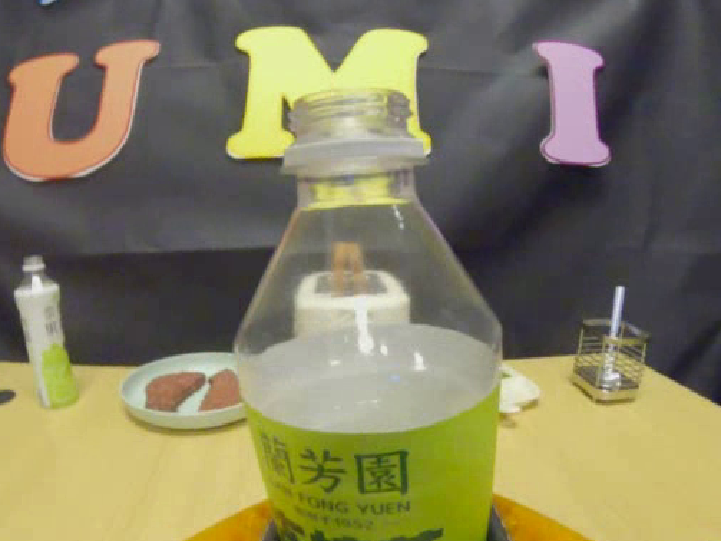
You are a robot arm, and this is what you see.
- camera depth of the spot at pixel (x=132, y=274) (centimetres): 68.7
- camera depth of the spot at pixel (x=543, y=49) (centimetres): 75.0
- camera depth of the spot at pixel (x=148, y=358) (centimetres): 70.0
